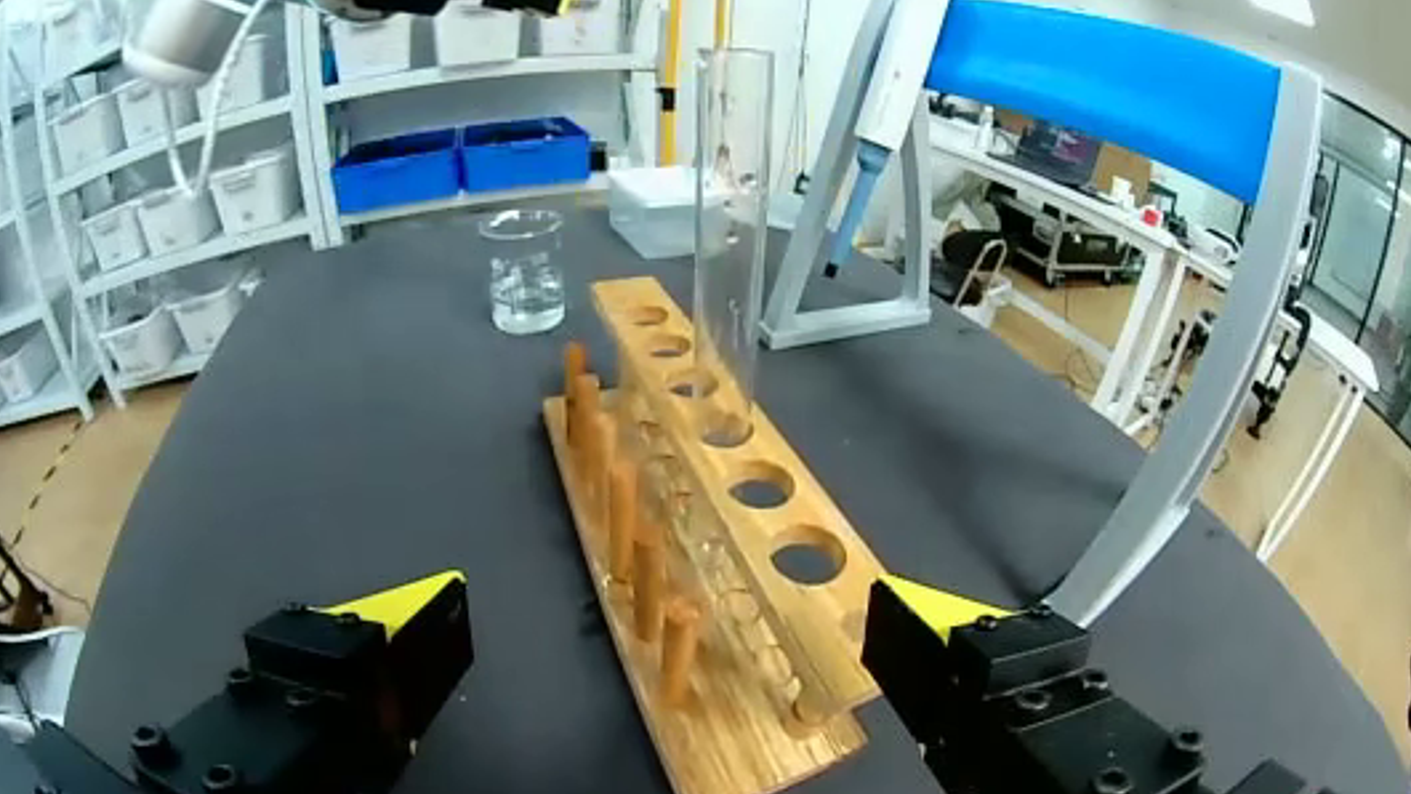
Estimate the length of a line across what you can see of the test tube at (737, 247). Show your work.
True size ≈ 1.9 cm
Edges: (697, 246), (763, 248)
Size in pixels = √((763 - 697)² + (248 - 246)²) = 66 px
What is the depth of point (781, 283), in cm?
40.2
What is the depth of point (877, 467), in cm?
30.5
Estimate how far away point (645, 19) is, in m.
1.89
